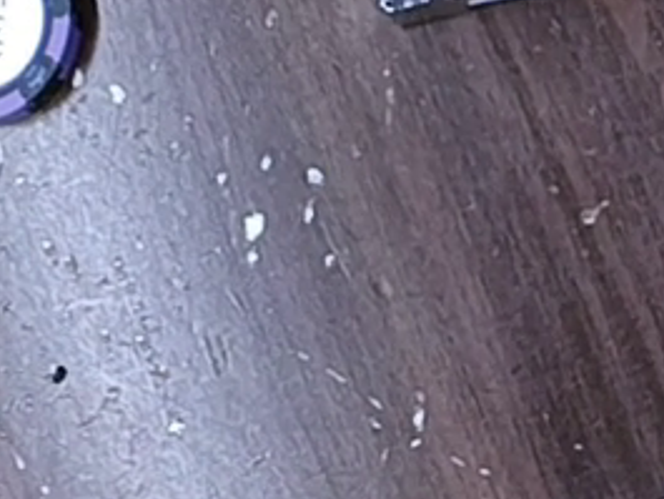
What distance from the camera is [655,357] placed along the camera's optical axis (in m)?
0.158

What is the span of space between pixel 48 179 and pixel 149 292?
0.033 m

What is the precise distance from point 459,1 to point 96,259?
0.090 m

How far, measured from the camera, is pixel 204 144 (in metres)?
0.170

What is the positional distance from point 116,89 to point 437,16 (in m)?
0.068

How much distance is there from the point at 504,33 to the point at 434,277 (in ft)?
0.162

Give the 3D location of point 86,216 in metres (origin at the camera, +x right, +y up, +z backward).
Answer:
(-0.052, 0.006, -0.174)

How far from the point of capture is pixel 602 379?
160 millimetres

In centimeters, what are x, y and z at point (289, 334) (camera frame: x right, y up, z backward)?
(-0.9, -1.7, -16.9)

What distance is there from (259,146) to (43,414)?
75 mm

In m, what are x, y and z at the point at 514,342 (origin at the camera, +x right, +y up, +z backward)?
(0.035, -0.018, -0.162)

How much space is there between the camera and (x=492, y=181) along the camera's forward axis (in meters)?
0.162

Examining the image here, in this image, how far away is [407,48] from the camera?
0.536ft

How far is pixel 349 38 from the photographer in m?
0.165

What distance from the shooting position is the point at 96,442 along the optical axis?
0.576 ft

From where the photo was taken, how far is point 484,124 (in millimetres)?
162

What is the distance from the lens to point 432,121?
0.535 feet
